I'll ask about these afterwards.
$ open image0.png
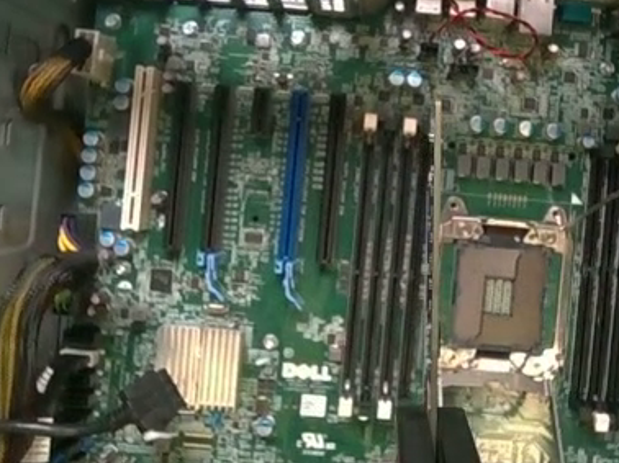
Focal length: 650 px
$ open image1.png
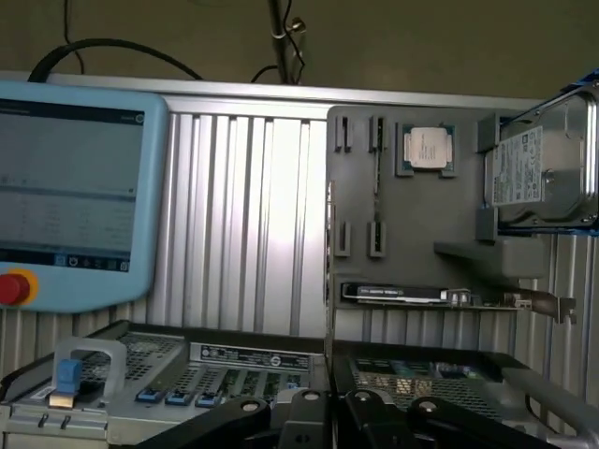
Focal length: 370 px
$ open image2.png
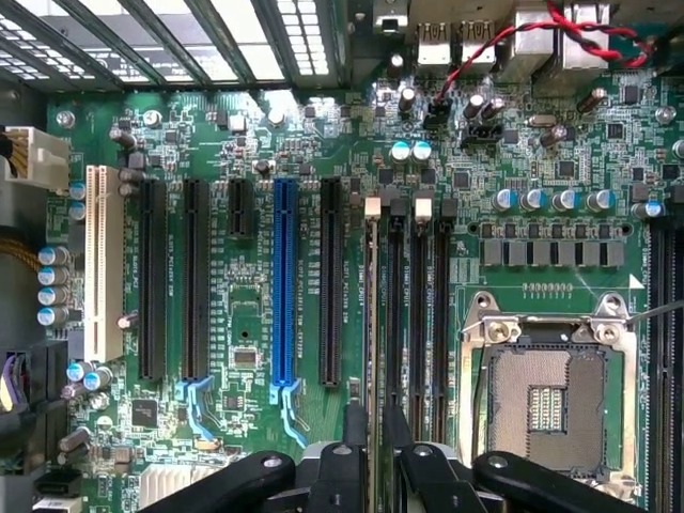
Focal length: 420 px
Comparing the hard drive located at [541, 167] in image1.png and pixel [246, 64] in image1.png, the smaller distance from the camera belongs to the hard drive located at [541, 167] in image1.png.
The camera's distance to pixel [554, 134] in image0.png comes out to 13.1 inches.
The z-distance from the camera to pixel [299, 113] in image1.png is 15.8 inches.
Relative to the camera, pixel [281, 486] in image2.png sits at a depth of 3.4 inches.
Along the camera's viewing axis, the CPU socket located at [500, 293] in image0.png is 13.6 inches out.
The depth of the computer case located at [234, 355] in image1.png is 15.1 inches.
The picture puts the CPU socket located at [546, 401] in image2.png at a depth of 7.3 inches.
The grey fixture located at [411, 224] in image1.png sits 15.4 inches from the camera.
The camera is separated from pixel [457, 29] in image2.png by 6.8 inches.
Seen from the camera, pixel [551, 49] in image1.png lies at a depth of 50.0 inches.
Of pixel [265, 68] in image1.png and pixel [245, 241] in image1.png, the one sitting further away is pixel [265, 68] in image1.png.
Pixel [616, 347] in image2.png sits 7.2 inches from the camera.
